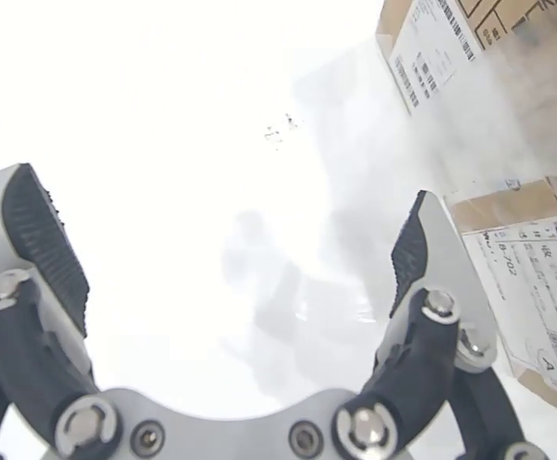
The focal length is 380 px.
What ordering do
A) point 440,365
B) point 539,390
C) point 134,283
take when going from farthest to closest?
point 134,283, point 539,390, point 440,365

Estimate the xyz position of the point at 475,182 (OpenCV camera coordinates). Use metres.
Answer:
(0.098, -0.024, 0.195)

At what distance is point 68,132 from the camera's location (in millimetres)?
265

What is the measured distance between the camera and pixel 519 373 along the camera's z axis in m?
0.235

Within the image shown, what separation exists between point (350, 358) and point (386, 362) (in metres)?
0.174

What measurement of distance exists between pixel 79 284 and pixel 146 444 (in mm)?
59

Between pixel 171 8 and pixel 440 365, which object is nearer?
pixel 440 365

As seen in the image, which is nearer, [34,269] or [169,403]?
[34,269]

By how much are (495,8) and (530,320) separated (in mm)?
146

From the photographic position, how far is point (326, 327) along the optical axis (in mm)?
250

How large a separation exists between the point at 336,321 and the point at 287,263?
46 millimetres

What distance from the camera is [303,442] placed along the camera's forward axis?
6.8 centimetres

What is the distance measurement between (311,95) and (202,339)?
0.598ft

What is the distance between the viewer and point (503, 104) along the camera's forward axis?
148 mm

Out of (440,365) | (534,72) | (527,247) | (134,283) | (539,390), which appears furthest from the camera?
(134,283)

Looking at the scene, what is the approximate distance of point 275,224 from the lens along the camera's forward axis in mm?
254

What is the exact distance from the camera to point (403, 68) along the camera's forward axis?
22.7 cm

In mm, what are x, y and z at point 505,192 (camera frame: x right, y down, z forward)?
(100, -17, 173)

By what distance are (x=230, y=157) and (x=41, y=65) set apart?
0.598 ft

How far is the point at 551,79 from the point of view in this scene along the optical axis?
119 mm

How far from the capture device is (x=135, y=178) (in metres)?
0.260

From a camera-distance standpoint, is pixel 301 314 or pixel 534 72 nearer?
pixel 534 72

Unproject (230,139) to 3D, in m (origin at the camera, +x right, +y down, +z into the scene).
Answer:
(-0.033, -0.063, 0.257)
